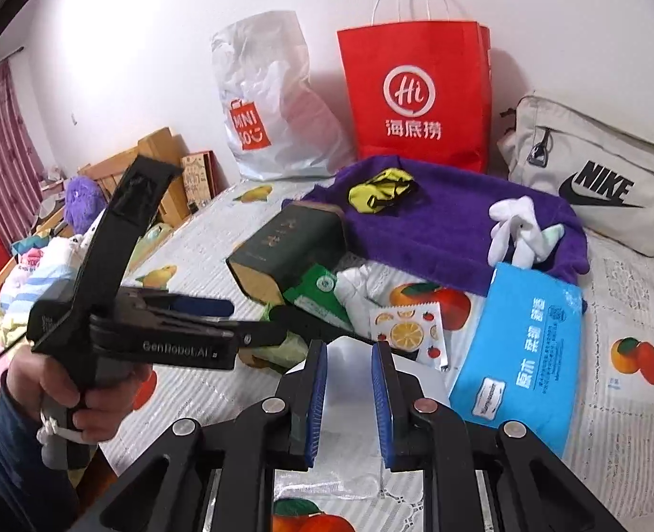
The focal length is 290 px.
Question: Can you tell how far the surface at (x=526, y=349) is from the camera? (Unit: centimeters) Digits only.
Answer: 15.7

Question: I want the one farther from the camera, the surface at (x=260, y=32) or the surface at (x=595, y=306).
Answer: surface at (x=260, y=32)

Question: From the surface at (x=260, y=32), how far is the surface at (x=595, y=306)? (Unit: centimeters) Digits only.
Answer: 59.2

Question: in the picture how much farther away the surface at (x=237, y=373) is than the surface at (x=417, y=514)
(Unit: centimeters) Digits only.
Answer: 11.9

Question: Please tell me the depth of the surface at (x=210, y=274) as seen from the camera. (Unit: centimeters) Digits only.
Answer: 38.7

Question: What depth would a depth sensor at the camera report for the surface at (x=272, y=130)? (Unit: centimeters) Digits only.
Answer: 46.1

